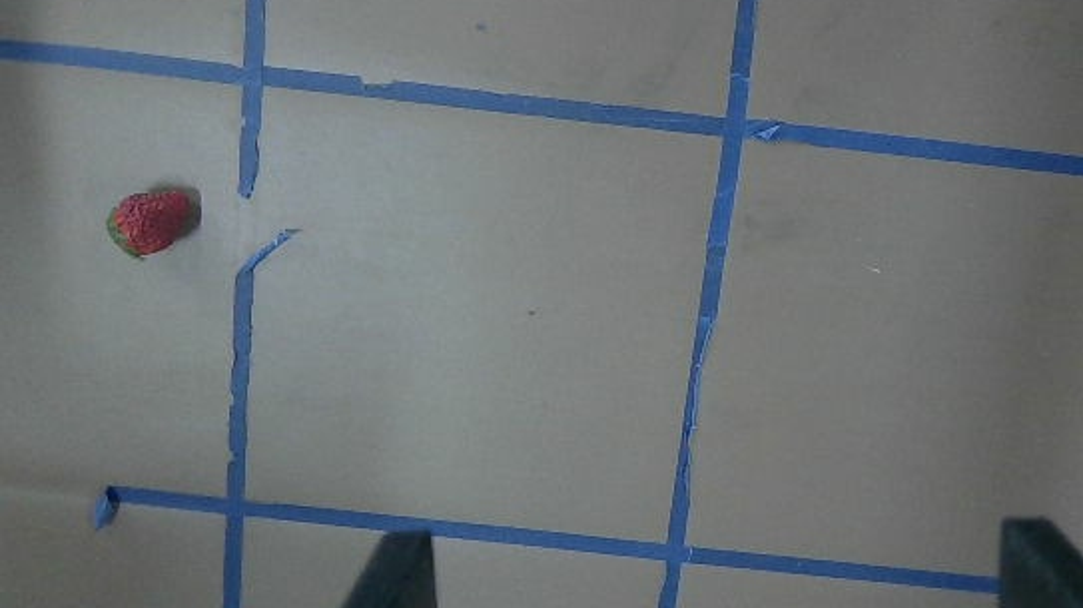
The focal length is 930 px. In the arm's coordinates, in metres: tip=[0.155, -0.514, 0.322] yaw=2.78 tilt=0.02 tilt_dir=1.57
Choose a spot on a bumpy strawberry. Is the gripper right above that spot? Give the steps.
Bumpy strawberry: at (148, 220)
Going straight down, the gripper lands at: (667, 249)
Gap right in the picture ≈ -0.256 m
Gap up in the picture ≈ 0.025 m
Picture right, in the arm's axes = (cos(yaw), sin(yaw)) = (cos(2.78), sin(2.78)) = (-0.935, 0.354)
Picture up, in the arm's axes = (-sin(yaw), cos(yaw)) = (-0.354, -0.935)
Move = gap right × picture right + gap up × picture up = -0.256 × (-0.935, 0.354) + 0.025 × (-0.354, -0.935) = (0.231, -0.114) m
Goal = tip + move = (0.155, -0.514) + (0.231, -0.114) = (0.386, -0.628) m
Length of the move = √(0.231² + (-0.114)²) = 0.258 m
Lined up (within 0.02 m)? 0.258 ≥ 0.02, so no
